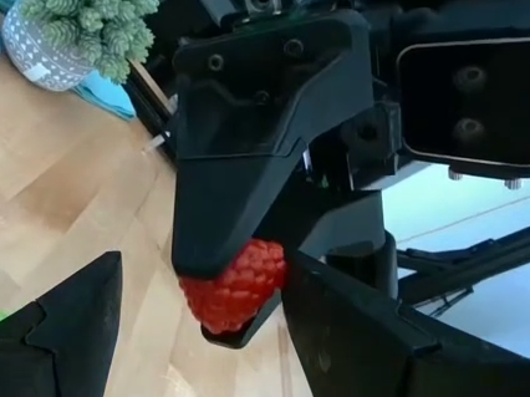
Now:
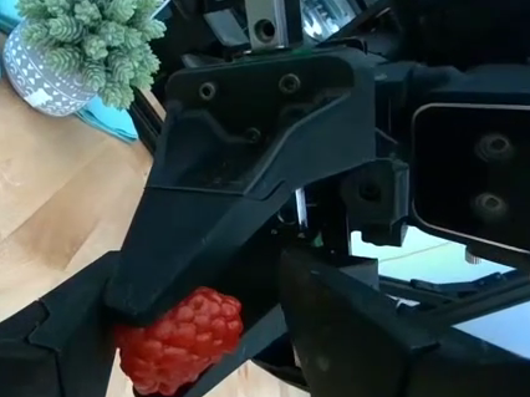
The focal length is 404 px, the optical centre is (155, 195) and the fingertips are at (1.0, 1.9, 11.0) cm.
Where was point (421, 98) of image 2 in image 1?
[403, 42]
